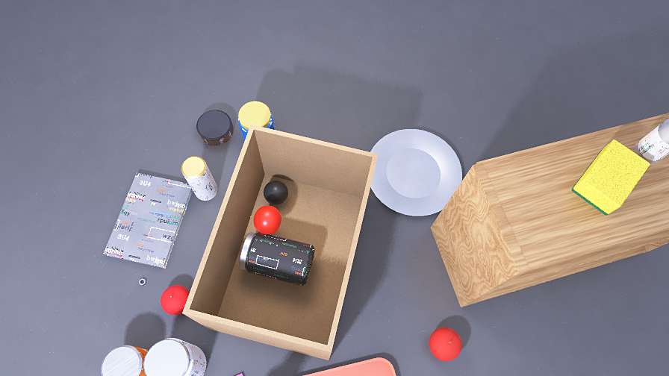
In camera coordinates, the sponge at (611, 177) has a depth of 77.3 cm.
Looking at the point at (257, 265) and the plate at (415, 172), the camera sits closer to the point at (257, 265).
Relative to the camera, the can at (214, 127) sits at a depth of 117.1 cm.
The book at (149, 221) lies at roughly 109.5 cm from the camera.
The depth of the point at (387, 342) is 102.4 cm.
